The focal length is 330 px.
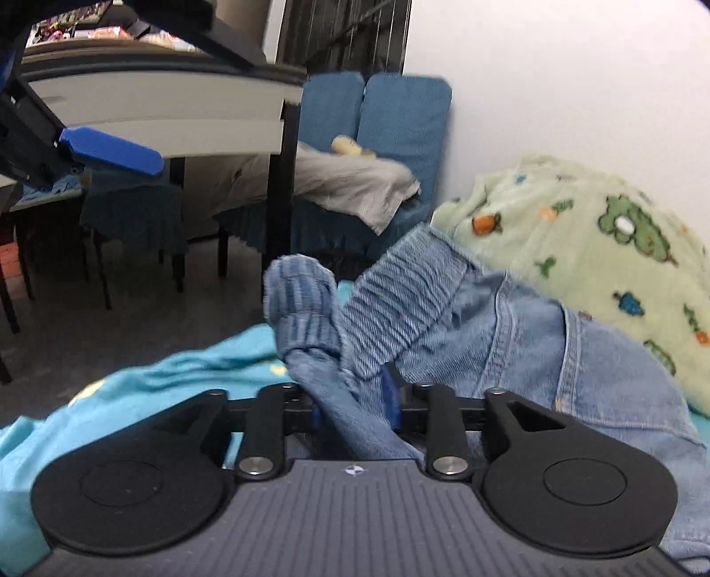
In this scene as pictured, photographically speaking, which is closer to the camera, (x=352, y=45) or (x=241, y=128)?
(x=241, y=128)

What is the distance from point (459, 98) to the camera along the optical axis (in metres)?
0.99

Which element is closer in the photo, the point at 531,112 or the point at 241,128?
the point at 241,128

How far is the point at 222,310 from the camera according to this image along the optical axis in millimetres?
1058

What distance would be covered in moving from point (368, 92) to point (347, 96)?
86 millimetres

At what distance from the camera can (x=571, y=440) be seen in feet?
0.19

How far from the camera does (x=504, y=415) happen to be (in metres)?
0.07

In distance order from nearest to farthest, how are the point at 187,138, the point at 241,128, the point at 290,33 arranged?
1. the point at 187,138
2. the point at 241,128
3. the point at 290,33

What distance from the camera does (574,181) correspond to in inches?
22.01

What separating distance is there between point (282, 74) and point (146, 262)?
3.933 feet

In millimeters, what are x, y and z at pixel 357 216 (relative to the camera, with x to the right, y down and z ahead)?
(2, -190, 854)

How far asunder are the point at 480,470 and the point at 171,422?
0.234 ft

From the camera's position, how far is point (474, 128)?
3.275 ft

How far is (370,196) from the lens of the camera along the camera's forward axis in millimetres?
788

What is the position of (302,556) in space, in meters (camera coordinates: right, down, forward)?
(-0.008, 0.037, 0.035)

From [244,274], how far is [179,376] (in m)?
1.15

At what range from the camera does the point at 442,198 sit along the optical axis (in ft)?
3.75

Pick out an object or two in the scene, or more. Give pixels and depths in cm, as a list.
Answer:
- dining chairs [377,132]: 110.3 cm
